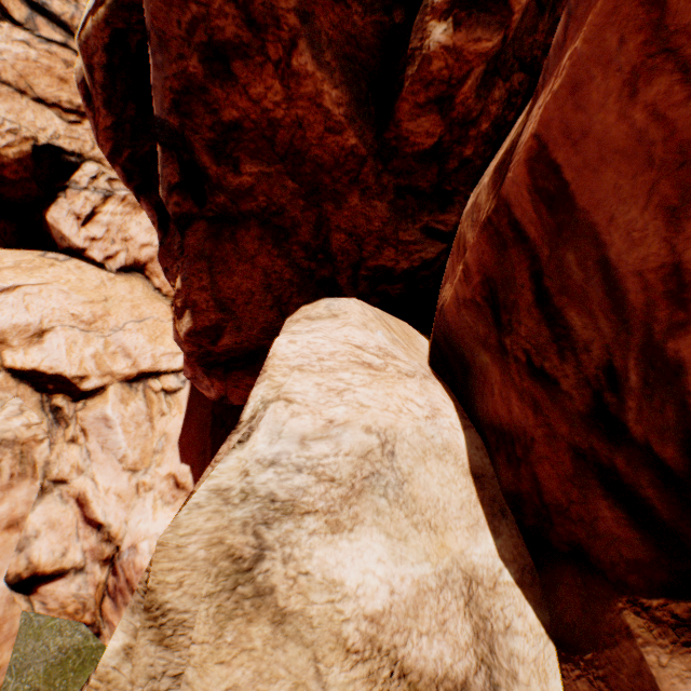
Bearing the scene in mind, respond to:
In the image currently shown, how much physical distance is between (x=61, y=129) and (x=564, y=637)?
26.0 metres

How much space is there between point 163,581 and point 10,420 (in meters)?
14.5

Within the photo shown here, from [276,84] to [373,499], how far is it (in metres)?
4.73

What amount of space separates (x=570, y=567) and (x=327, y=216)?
214 inches

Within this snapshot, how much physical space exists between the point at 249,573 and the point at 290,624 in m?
0.39

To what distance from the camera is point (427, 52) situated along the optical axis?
425 centimetres

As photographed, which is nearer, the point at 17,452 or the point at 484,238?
the point at 484,238

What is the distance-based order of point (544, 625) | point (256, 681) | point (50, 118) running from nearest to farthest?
point (256, 681)
point (544, 625)
point (50, 118)

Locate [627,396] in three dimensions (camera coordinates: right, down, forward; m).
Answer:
(1.93, 0.35, 2.37)

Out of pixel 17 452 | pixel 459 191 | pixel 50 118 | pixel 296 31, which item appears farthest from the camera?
pixel 50 118

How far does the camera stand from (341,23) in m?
4.24

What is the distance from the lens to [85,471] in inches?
473

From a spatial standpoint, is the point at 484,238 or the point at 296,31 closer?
the point at 484,238

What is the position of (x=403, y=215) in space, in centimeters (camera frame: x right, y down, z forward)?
(100, -224, 596)

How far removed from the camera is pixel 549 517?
3.25m

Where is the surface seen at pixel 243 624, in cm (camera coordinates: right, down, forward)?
(-64, 176, 218)

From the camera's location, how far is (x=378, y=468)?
281cm

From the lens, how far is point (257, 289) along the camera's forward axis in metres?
6.30

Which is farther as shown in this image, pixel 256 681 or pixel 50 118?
pixel 50 118

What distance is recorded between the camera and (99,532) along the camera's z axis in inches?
432

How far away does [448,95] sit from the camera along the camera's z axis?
4609mm

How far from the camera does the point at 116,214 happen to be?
17.5 metres

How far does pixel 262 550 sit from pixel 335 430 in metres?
1.04
